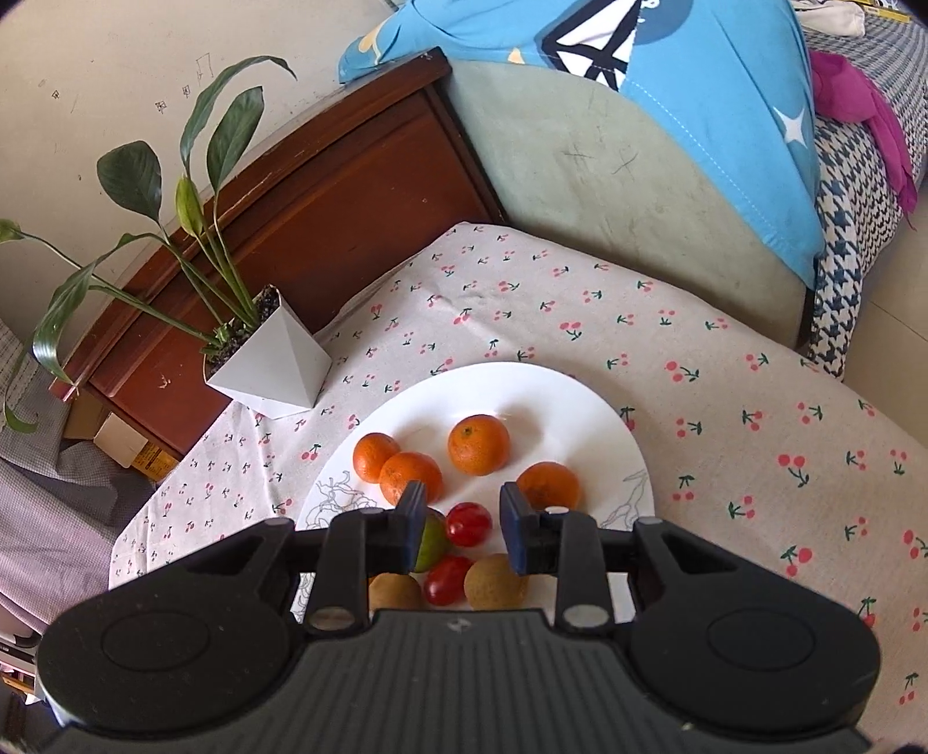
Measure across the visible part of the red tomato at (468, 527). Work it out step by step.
Real size ≈ 2.1 cm
Edge pixels: (468, 502), (468, 547)
Apparent size = 547 − 502 = 45 px
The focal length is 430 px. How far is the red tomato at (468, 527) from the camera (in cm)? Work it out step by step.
Distance = focal length × real size / apparent size = 430 × 2.1 / 45 = 20.1 cm
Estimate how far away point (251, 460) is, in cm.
34.7
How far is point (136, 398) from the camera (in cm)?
34.8
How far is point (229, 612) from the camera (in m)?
0.05
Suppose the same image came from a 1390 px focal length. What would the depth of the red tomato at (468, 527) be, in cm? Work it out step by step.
Distance = focal length × real size / apparent size = 1390 × 2.1 / 45 = 64.9 cm
